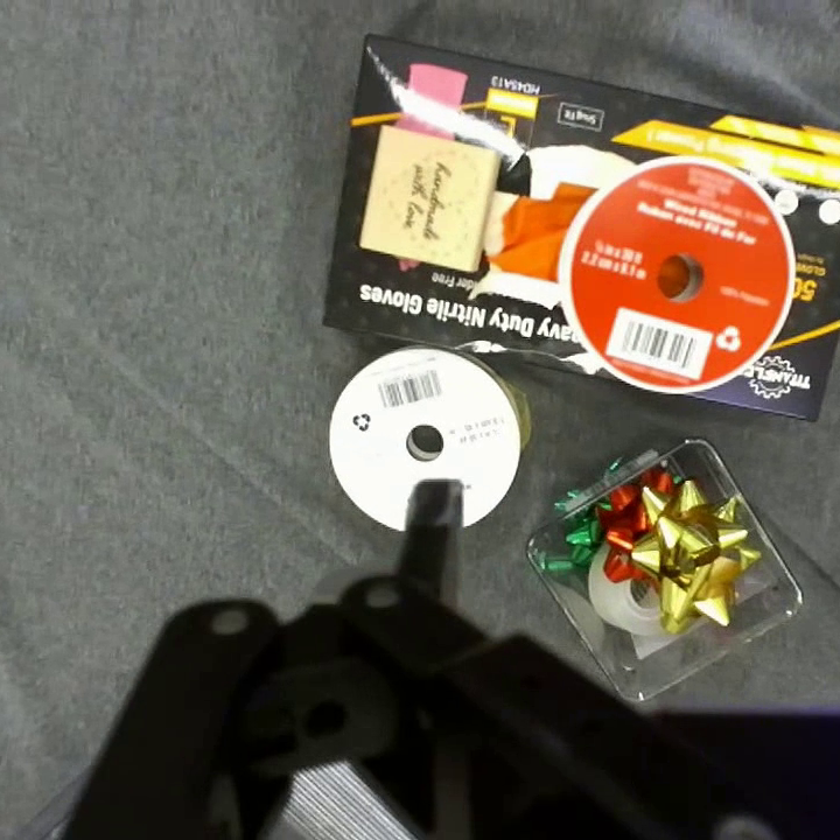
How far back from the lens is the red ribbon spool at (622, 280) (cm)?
Approx. 36.7cm
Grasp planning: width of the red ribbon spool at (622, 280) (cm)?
Approx. 9.8cm
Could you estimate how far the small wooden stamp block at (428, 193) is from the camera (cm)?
Approx. 36.5cm
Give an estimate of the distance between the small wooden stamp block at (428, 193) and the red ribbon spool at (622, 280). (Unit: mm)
Approx. 91mm
